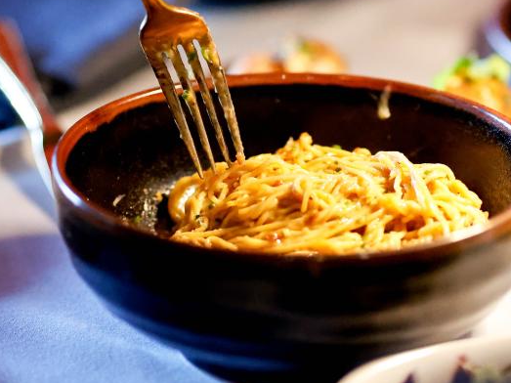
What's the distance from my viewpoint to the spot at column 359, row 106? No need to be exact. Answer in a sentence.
The range from the camera to the spot at column 359, row 106 is 535 mm.

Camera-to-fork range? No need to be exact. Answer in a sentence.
Measured from the camera, the fork is 515 mm away.

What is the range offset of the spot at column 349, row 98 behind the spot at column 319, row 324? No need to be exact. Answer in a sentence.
The spot at column 349, row 98 is farther from the camera than the spot at column 319, row 324 by 109 mm.

